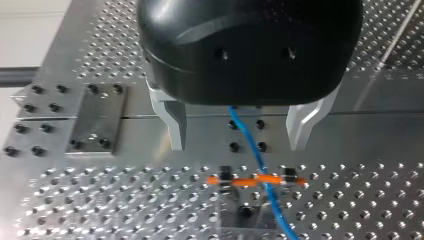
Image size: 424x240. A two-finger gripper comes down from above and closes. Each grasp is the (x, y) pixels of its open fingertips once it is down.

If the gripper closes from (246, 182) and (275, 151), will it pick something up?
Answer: No

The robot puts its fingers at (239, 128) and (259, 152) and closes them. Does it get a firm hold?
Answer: No

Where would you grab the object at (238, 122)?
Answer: [[228, 153], [272, 133]]

